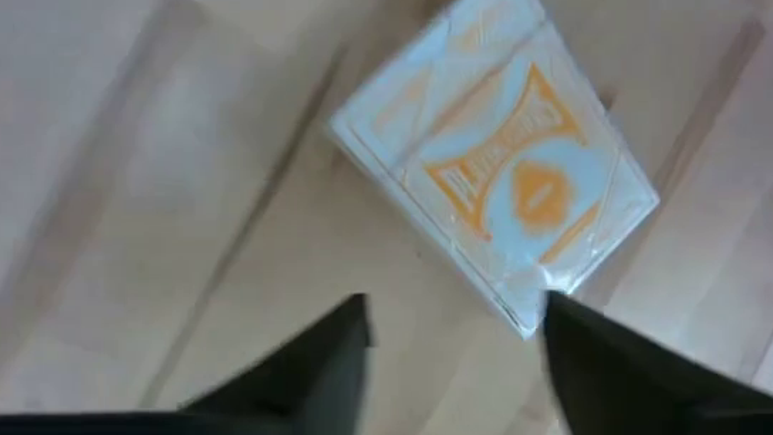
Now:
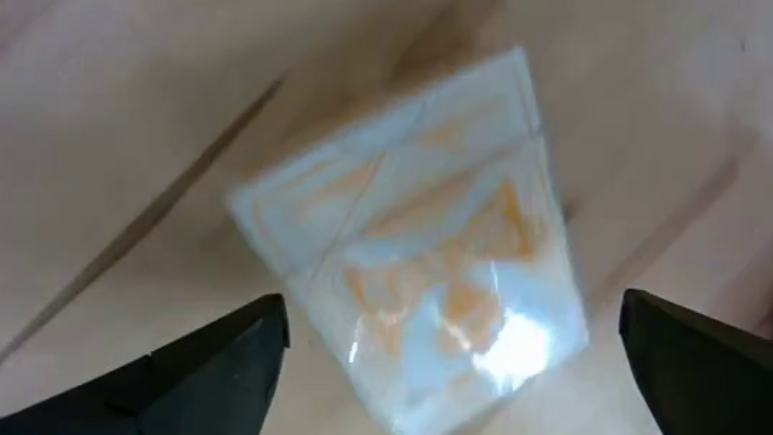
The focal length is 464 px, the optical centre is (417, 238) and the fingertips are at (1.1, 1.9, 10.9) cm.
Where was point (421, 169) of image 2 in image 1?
[461, 69]
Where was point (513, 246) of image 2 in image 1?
[557, 122]
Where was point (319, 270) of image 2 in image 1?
[407, 169]
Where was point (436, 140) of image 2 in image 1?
[468, 42]
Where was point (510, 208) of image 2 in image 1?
[544, 89]
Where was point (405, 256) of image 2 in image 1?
[471, 146]
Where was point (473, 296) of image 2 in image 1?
[538, 172]
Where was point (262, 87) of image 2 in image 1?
[330, 52]
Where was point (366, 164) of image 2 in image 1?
[419, 73]
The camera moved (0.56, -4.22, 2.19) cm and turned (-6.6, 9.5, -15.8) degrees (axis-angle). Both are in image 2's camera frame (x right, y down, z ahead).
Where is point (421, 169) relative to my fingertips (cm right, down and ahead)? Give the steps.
Match in image 1: (461, 69)
Lens distortion: small
With the camera's turn undone = (461, 69) rotated by (6.6, -9.5, 15.8) degrees = (439, 17)
Disparity in y = 17 - 169 = -152 px
Pixels from centre = 17 - 238 = -221 px
Depth = (focal length * move down - pixels from centre * move ahead) / disparity = (464 * (-4.22) - (-221) * 2.19) / (-152) = (-1958.08 - (-483.99)) / (-152) = -1474.09 / (-152) = 9.7 cm
Right of the camera = (x - centre x) * depth / focal length = (421 - 417) * 9.7 / 464 = 0.1 cm
Down from the camera = (y - centre y) * depth / focal length = (169 - 238) * 9.7 / 464 = -1.4 cm
From the fingertips = (right, down, depth) - fingertips = (0.1, -1.4, 9.7) - (1.1, 1.9, 10.9) = (-1.0, -3.3, -1.2) cm
Is that point where the fingertips would close? no
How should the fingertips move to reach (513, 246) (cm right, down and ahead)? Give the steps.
Match in image 1: (557, 122)
Lens distortion: small
With the camera's turn undone = (557, 122) rotated by (6.6, -9.5, 15.8) degrees = (513, 102)
Disparity in y = 102 - 246 = -144 px
Pixels from centre = 102 - 238 = -136 px
Depth = (focal length * move down - pixels from centre * move ahead) / disparity = (464 * (-4.22) - (-136) * 2.19) / (-144) = (-1958.08 - (-297.84)) / (-144) = -1660.24 / (-144) = 11.5 cm
Right of the camera = (x - centre x) * depth / focal length = (513 - 417) * 11.5 / 464 = 2.4 cm
Down from the camera = (y - centre y) * depth / focal length = (246 - 238) * 11.5 / 464 = 0.2 cm
From the fingertips = (right, down, depth) - fingertips = (2.4, 0.2, 11.5) - (1.1, 1.9, 10.9) = (1.3, -1.7, 0.6) cm
Is that point where the fingertips would close? maybe
